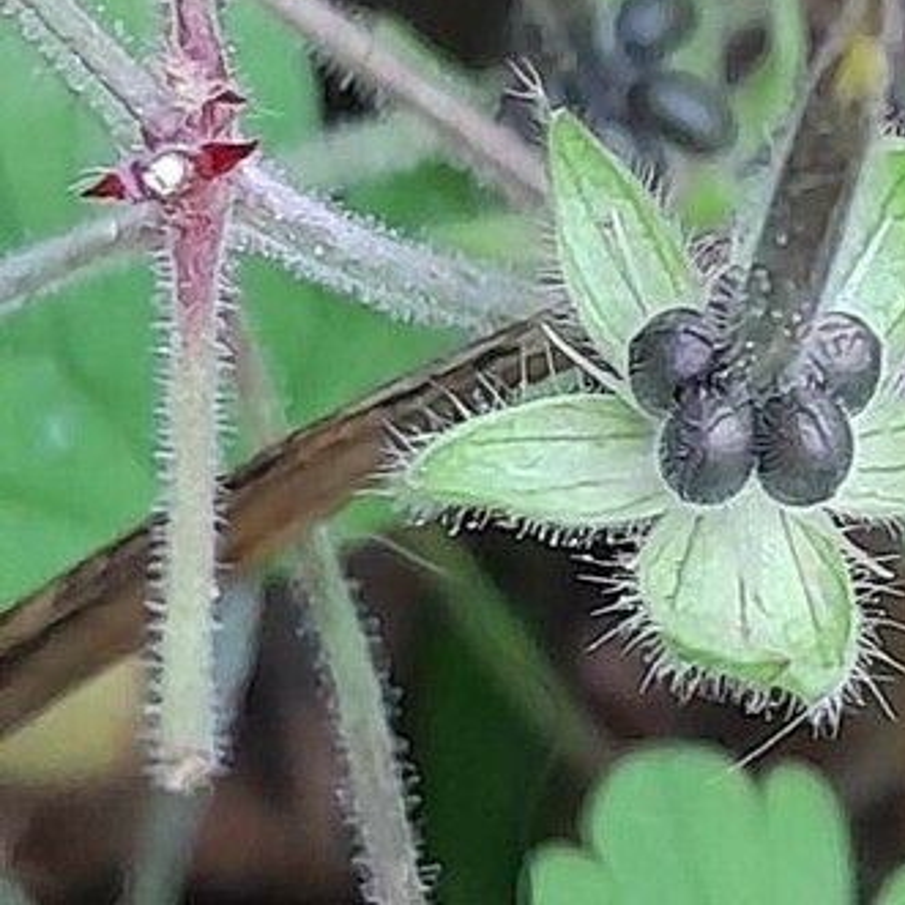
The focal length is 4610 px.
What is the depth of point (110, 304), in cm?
12.1
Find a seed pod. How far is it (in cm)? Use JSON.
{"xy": [671, 356], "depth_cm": 9.1}
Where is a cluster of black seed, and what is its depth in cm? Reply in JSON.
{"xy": [747, 416], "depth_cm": 9.0}
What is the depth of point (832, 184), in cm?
8.6
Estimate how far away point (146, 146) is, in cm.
8.9
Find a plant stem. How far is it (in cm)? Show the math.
Location: (192, 498)
Endpoints: (181, 788), (198, 198)
Size in the image = sqrt((198 - 181)^2 + (788 - 198)^2) = 590 px
Actual size: about 1.1 cm
Depth = focal length * actual size / size in the image = 4610 * 1.1 / 590 = 8.6 cm
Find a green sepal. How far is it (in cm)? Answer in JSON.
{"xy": [545, 466], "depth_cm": 9.2}
